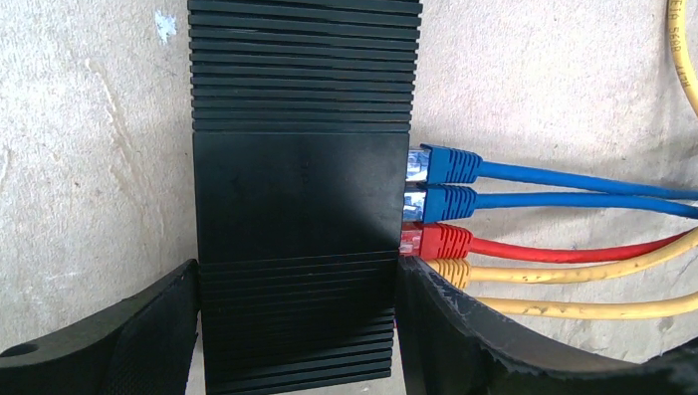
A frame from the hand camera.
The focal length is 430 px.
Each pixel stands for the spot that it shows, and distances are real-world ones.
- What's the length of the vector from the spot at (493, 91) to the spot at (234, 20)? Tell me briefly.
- Around 113 mm, point to point.
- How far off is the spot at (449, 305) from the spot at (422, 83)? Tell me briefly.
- Around 95 mm.
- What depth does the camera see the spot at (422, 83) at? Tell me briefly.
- Looks like 166 mm.
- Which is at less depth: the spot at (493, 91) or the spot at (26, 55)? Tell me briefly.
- The spot at (26, 55) is closer.
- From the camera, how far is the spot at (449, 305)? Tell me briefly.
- Its depth is about 101 mm.
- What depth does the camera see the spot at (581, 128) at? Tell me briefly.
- Its depth is about 203 mm.
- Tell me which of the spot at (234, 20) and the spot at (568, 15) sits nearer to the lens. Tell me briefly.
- The spot at (234, 20), I think.
